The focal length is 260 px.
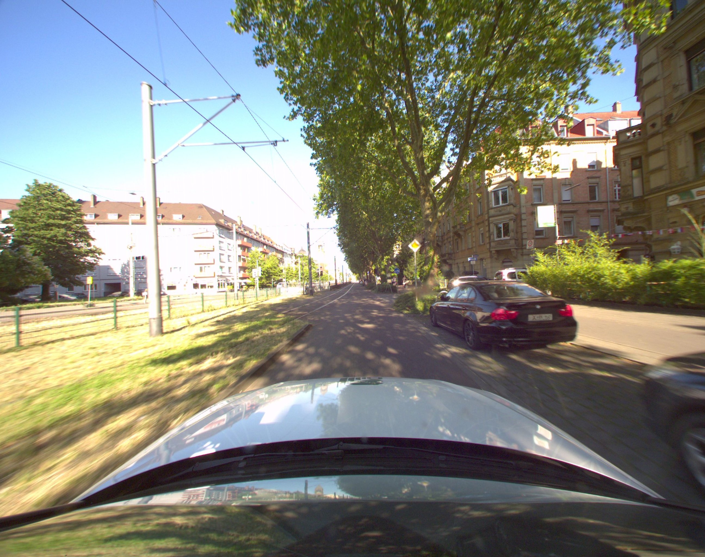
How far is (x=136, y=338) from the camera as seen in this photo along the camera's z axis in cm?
792

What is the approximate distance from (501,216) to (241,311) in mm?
26652

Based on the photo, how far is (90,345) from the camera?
23.4 ft

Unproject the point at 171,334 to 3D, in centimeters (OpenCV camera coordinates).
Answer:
(-592, 183, 840)

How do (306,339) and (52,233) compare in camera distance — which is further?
(52,233)

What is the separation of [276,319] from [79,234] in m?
46.2

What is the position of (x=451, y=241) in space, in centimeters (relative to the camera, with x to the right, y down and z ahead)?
(1474, -541, 4129)

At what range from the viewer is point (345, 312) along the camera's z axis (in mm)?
13404

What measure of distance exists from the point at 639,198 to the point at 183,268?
67912 millimetres

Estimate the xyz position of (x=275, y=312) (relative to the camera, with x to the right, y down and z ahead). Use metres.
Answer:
(-4.37, 1.86, 13.97)

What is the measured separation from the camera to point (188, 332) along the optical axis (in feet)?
29.3

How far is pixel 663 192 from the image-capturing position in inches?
504

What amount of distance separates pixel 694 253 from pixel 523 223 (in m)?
16.1

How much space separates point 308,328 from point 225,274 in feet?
203

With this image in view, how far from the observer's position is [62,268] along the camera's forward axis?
3528cm

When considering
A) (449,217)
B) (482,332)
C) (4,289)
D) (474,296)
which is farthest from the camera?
(4,289)

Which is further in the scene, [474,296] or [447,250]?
[447,250]

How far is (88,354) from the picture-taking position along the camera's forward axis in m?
5.97

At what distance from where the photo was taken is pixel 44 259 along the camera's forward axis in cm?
3419

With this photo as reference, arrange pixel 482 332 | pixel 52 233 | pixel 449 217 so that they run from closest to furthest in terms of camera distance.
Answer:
pixel 482 332
pixel 449 217
pixel 52 233

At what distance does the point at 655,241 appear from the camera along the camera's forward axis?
13.3m

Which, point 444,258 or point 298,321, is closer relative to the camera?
point 298,321

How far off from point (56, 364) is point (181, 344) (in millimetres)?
2162
